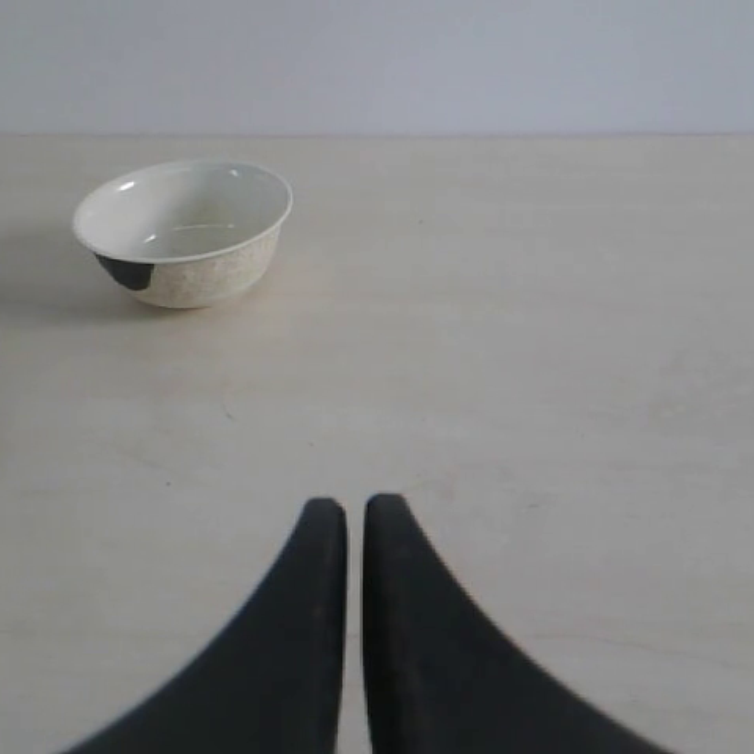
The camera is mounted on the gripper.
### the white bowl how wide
112 mm.

